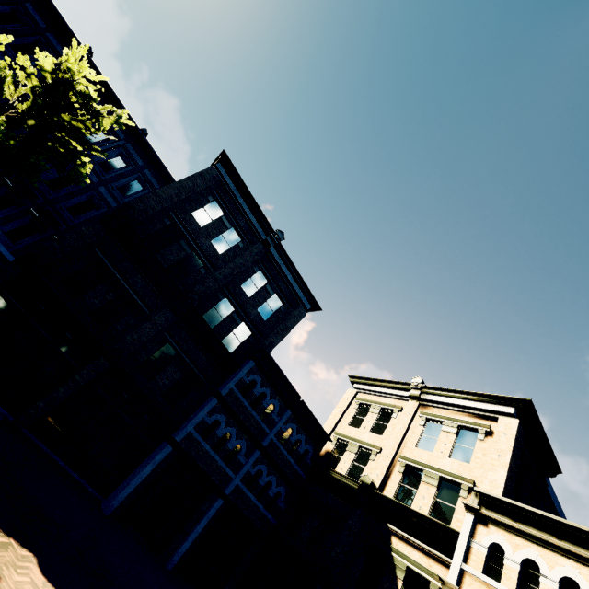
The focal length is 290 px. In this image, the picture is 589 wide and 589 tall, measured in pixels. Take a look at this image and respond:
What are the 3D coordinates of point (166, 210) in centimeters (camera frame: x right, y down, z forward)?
(-679, -445, 1557)

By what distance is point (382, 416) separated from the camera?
1928 cm

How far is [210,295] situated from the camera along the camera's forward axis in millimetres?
16562

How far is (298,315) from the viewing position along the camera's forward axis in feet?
65.3

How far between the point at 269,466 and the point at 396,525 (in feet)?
22.8

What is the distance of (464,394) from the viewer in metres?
16.7

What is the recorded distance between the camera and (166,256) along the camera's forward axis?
602 inches

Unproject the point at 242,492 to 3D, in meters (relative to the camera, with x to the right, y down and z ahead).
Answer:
(-2.76, 10.52, 15.62)

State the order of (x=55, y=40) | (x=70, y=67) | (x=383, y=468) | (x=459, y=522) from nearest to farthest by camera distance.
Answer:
(x=70, y=67) < (x=459, y=522) < (x=383, y=468) < (x=55, y=40)

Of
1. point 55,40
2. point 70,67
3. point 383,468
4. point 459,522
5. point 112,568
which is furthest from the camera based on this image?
point 55,40

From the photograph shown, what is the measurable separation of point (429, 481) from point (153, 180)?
2340 centimetres

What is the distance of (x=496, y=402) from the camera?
1538cm

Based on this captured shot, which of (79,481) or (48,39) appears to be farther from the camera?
(48,39)

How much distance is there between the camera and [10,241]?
14789 mm

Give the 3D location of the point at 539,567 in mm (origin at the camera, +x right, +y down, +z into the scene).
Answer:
(8009, 8911, 9617)

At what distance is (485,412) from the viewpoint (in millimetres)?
15711

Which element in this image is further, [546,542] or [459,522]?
[459,522]

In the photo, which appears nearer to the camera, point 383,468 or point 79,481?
point 79,481

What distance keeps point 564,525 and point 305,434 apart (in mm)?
12054

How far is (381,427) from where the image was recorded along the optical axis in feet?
61.0

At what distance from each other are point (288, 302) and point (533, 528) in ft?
48.9

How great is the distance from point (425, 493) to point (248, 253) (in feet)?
51.1

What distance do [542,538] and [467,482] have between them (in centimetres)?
330
